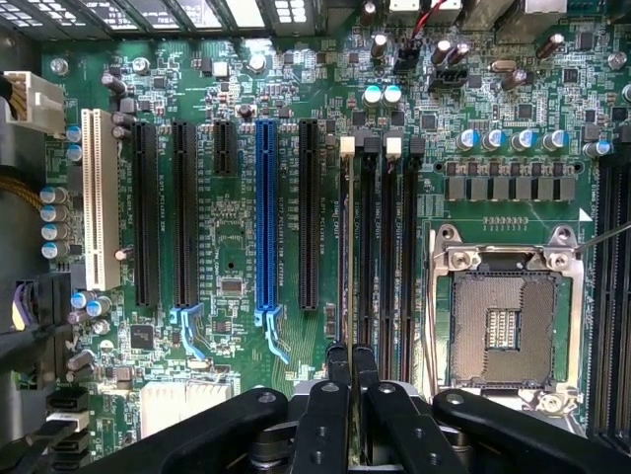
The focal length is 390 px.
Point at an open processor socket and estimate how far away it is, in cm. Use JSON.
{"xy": [512, 325], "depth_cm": 19.0}
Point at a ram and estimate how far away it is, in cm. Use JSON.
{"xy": [345, 247], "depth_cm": 19.2}
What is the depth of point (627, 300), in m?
0.19
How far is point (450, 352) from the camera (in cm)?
19.2
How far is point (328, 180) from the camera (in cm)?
19.1
